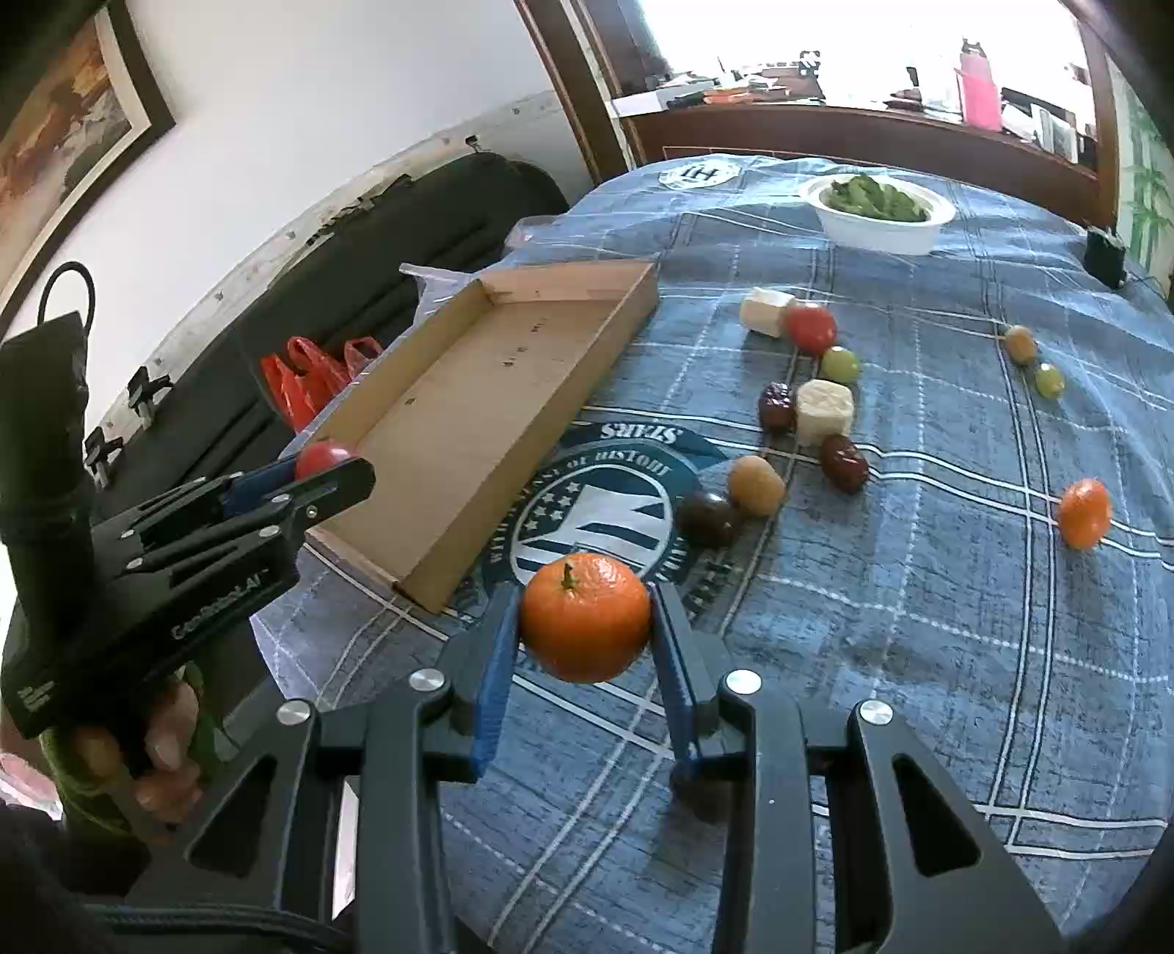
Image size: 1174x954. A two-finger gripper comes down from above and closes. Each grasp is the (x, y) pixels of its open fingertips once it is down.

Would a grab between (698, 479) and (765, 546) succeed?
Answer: Yes

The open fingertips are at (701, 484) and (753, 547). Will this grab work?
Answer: Yes

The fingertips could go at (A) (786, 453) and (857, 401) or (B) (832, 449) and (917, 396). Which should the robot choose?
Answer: A

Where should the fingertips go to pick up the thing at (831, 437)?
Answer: [[789, 456], [855, 401]]

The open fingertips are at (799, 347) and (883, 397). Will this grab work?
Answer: No

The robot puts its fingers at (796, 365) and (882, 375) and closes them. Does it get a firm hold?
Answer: Yes

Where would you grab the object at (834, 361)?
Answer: [[790, 372], [886, 368]]

